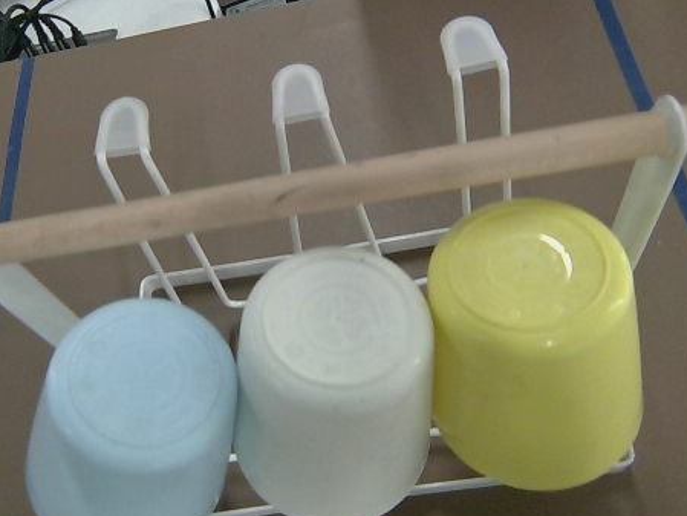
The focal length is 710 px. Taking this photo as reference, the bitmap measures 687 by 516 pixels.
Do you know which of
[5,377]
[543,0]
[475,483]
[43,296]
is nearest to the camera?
[43,296]

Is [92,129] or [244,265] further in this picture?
[92,129]

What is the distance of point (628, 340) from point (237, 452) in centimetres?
12.7

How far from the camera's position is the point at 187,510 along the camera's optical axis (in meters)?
0.229

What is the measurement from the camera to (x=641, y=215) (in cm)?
24.4

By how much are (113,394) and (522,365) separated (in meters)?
0.118

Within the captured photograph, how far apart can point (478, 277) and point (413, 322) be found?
2.3 cm

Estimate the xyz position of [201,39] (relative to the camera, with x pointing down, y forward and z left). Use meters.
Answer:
(-0.155, 0.489, 0.101)

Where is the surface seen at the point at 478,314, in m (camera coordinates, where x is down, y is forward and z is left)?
(0.016, 0.206, -0.038)

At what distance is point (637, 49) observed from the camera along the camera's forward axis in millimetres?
438

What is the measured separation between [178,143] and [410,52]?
6.42 inches

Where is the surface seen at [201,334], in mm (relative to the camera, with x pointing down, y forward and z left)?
(24, 222, 45)

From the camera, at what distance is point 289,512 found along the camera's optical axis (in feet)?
0.807

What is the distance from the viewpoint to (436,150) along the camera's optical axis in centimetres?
21.5

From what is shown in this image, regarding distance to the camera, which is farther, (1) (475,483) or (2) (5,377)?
(2) (5,377)

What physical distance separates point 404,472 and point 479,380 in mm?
44

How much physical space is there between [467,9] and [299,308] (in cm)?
33.0

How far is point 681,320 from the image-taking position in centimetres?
36.0

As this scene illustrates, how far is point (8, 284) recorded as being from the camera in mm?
237

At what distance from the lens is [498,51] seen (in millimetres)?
253

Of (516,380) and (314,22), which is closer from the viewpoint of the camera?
(516,380)

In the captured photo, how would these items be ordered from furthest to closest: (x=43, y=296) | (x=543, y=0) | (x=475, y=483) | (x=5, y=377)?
(x=543, y=0), (x=5, y=377), (x=475, y=483), (x=43, y=296)

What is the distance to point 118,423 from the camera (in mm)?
201
